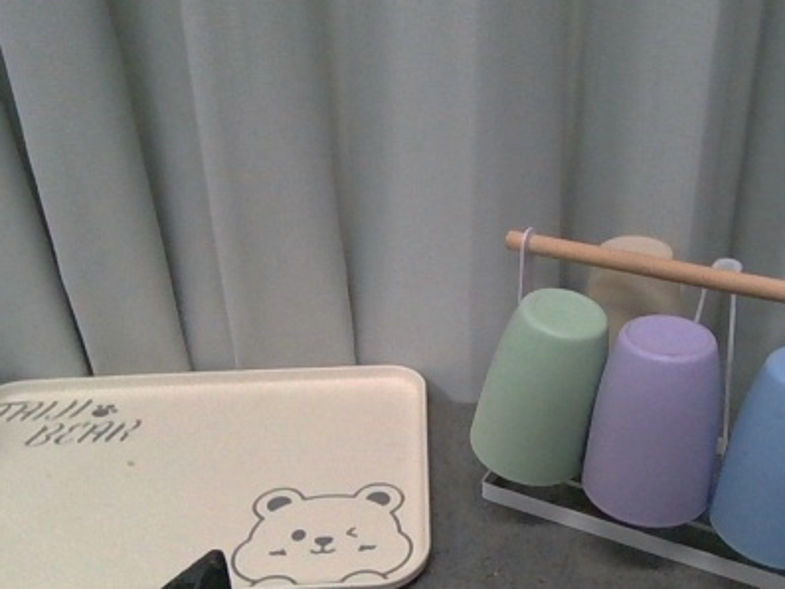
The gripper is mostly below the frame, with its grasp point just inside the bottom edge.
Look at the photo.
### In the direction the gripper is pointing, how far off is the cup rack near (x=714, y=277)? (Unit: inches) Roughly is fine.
15 in.

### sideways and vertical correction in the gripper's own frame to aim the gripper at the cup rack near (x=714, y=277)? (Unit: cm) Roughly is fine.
Right: 14 cm; down: 11 cm.

